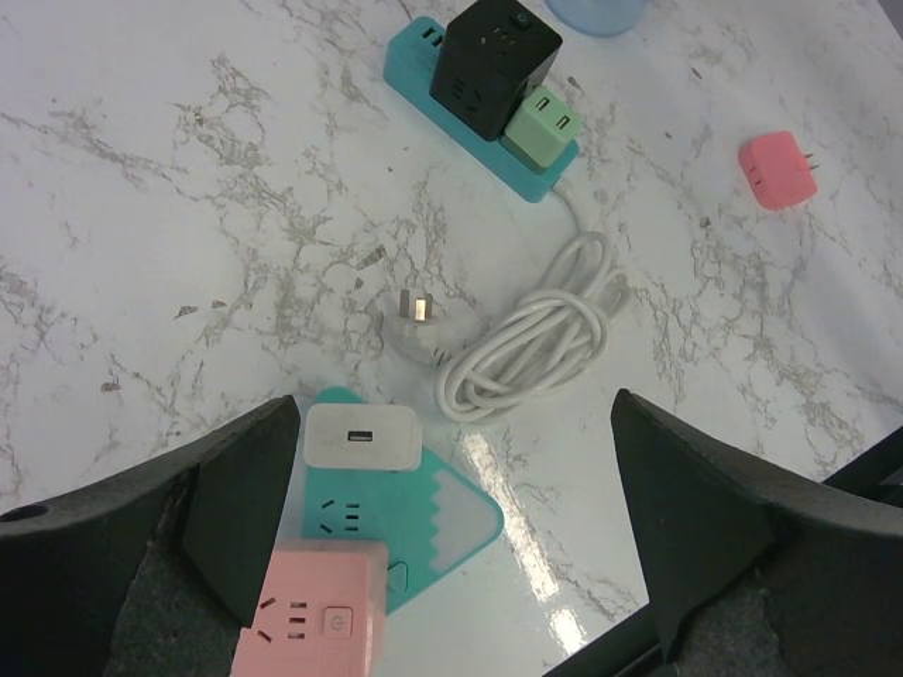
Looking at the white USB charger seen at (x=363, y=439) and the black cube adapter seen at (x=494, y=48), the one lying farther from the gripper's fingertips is the black cube adapter.
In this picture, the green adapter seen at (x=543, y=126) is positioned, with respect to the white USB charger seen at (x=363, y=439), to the right.
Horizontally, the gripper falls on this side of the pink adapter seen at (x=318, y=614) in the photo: right
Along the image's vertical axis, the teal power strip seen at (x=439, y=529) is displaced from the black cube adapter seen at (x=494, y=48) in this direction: down.
